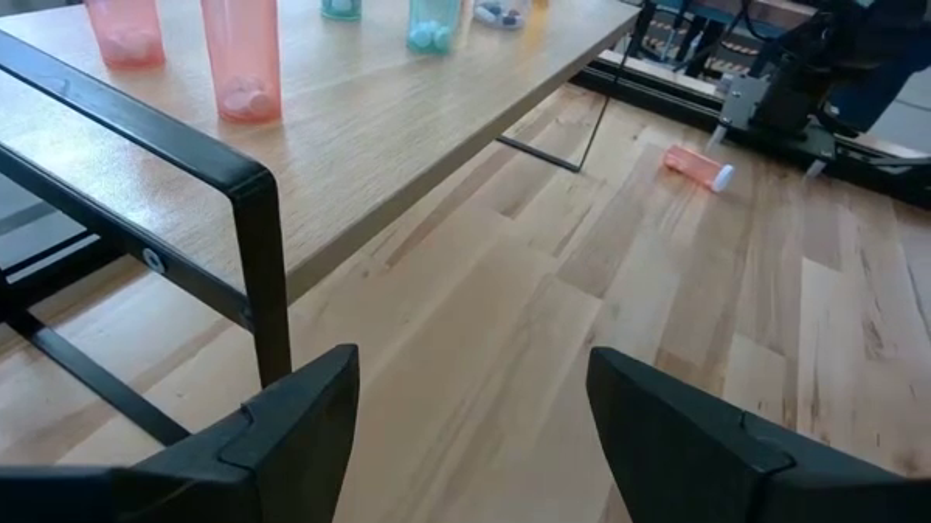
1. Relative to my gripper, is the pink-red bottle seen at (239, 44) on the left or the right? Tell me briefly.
left
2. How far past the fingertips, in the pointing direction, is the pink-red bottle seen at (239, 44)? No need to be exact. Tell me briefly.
About 9 cm along the axis.
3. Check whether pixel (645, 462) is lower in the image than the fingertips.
Yes.
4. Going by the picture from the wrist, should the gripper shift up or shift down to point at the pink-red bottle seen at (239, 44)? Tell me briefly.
Go up.
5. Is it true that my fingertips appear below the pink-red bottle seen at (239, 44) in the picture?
Yes.
